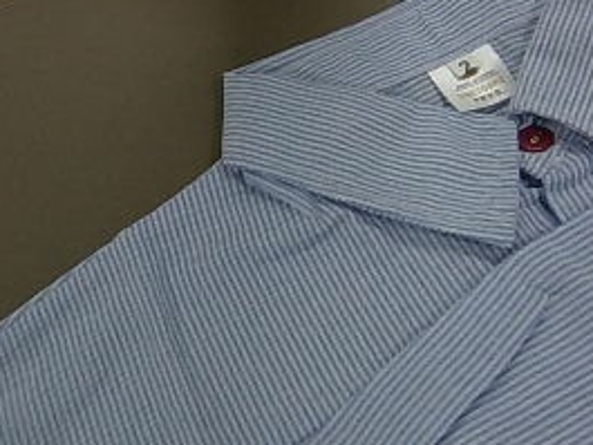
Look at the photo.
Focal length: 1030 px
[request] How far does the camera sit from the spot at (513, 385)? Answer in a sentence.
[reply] The range from the camera to the spot at (513, 385) is 32.9 centimeters.
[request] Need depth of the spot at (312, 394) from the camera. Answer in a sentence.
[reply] From the look of it, the spot at (312, 394) is 33.6 centimeters from the camera.
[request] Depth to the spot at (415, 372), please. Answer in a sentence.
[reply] The spot at (415, 372) is at a depth of 33.2 centimeters.
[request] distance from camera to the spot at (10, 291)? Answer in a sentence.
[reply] From the viewpoint of this photo, the spot at (10, 291) is 37.0 centimeters away.
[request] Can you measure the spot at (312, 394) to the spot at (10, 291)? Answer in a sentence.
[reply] The distance from the spot at (312, 394) to the spot at (10, 291) is 11.8 centimeters.
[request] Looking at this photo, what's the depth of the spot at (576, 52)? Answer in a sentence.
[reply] In this image, the depth of the spot at (576, 52) is roughly 38.1 centimeters.
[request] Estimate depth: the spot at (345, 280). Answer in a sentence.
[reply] The spot at (345, 280) lies at roughly 35.7 centimeters from the camera.
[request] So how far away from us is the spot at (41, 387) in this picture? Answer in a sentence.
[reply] The spot at (41, 387) lies at roughly 34.8 centimeters from the camera.
